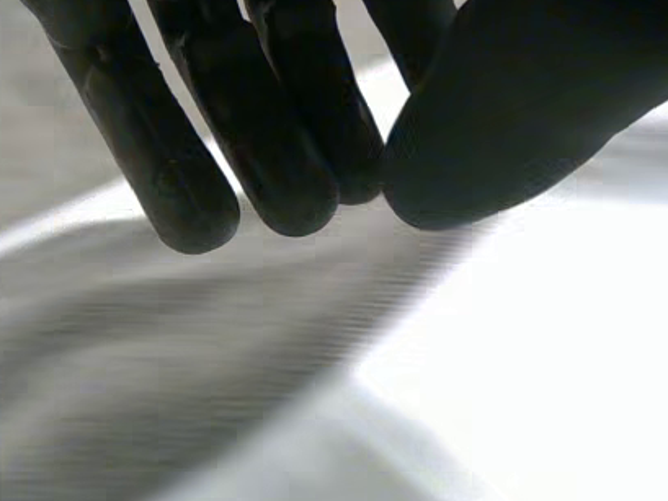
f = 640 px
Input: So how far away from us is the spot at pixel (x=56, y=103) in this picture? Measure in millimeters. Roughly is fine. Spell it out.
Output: Six hundred two millimetres.
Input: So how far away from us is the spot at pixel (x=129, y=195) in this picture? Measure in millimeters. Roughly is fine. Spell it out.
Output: Five hundred ninety millimetres.
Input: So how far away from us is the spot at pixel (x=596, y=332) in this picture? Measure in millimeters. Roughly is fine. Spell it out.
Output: Two hundred twenty-six millimetres.
